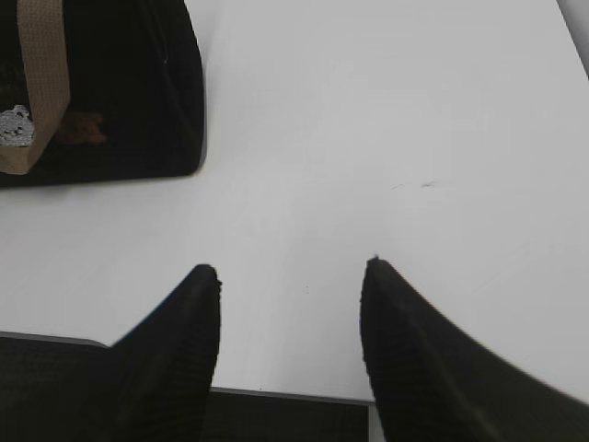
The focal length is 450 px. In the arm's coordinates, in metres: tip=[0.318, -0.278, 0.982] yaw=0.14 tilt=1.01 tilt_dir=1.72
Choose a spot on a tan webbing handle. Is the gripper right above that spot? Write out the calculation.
Tan webbing handle: pixel (41, 34)
Going straight down, the gripper lands at: (293, 426)
Offset right in the image: about -0.148 m
Offset up in the image: about 0.195 m
Image right, in the arm's axes = (cos(yaw), sin(yaw)) = (cos(0.14), sin(0.14)) = (0.990, 0.140)
Image up, in the arm's axes = (-sin(yaw), cos(yaw)) = (-0.140, 0.990)
Move = offset right * image right + offset up * image up = -0.148 * (0.990, 0.140) + 0.195 * (-0.140, 0.990) = (-0.174, 0.172) m
Target = tip + move = (0.318, -0.278) + (-0.174, 0.172) = (0.144, -0.106) m
Length of the move = sqrt((-0.174)^2 + 0.172^2) = 0.245 m
Lined up (within 0.02 m)? 0.245 >= 0.02, so no
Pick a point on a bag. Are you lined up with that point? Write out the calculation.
Bag: pixel (105, 73)
Going straight down, the gripper lands at: (293, 426)
Offset right in the image: about -0.124 m
Offset up in the image: about 0.203 m
Image right, in the arm's axes = (cos(yaw), sin(yaw)) = (cos(0.14), sin(0.14)) = (0.990, 0.140)
Image up, in the arm's axes = (-sin(yaw), cos(yaw)) = (-0.140, 0.990)
Move = offset right * image right + offset up * image up = -0.124 * (0.990, 0.140) + 0.203 * (-0.140, 0.990) = (-0.151, 0.184) m
Target = tip + move = (0.318, -0.278) + (-0.151, 0.184) = (0.167, -0.094) m
Length of the move = sqrt((-0.151)^2 + 0.184^2) = 0.238 m
Lined up (within 0.02 m)? 0.238 >= 0.02, so no
